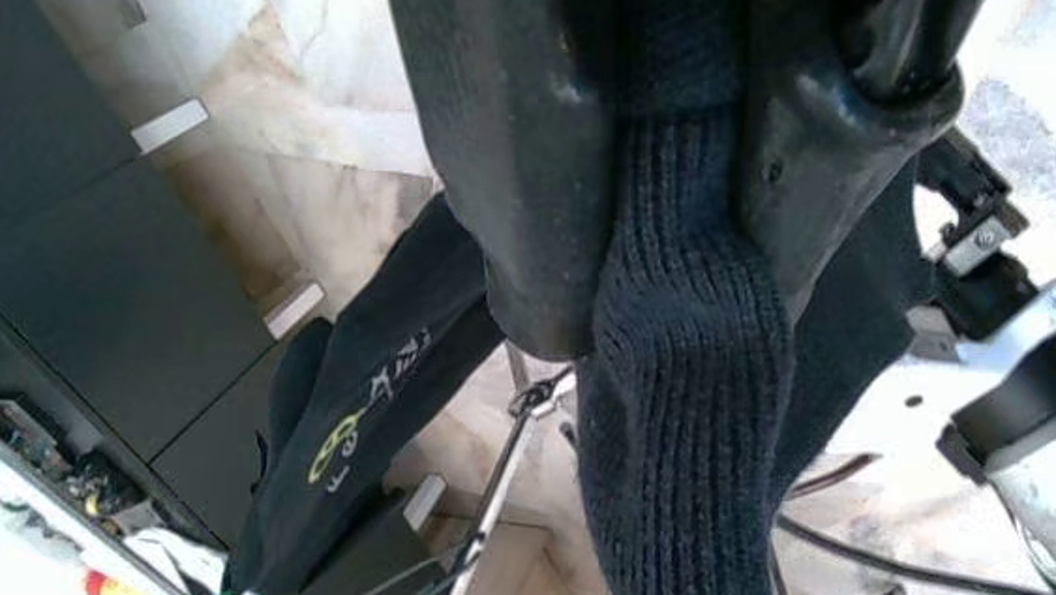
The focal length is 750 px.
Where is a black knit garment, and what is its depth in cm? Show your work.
Pixel: (683, 380)
Opposite edges: (595, 317), (784, 317)
Span in pixels = 784 - 595 = 189 px
Physical span ≈ 1.7 cm
Depth = focal length · physical span / span in pixels = 750 · 1.7 / 189 = 6.7 cm
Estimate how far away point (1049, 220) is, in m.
0.95
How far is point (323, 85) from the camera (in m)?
1.20
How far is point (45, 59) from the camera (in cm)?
103.6
